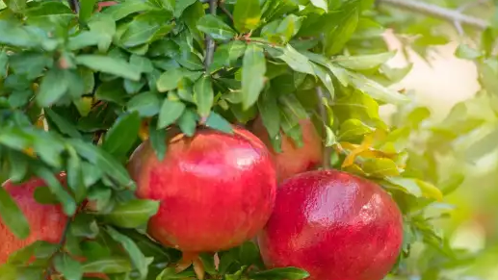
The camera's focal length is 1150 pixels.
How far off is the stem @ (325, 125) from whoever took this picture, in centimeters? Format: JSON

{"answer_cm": 78.7}

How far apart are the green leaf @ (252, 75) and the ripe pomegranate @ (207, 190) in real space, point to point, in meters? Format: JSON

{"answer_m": 0.076}

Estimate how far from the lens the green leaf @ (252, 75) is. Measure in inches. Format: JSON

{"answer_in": 27.2}

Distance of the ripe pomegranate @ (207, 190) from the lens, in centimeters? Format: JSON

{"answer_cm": 70.3}

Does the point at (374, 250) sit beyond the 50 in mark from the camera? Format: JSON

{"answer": false}

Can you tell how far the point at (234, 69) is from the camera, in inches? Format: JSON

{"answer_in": 29.4}

